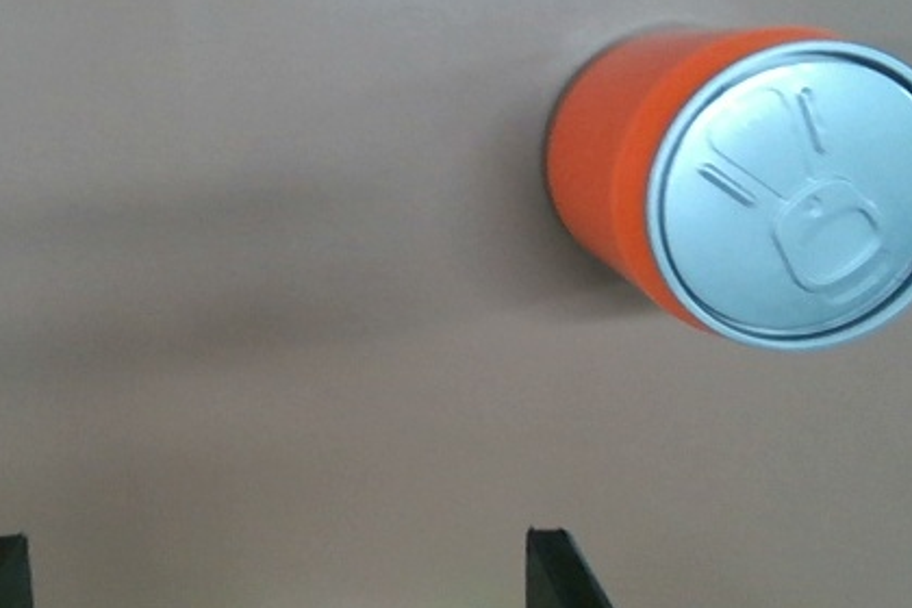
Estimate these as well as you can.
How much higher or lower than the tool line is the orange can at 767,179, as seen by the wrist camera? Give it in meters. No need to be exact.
Nudge it 0.06 meters up.
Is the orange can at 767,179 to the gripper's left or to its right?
right
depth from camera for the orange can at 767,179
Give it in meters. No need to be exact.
I'd estimate 0.43 meters.
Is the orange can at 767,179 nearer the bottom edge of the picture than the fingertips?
No.
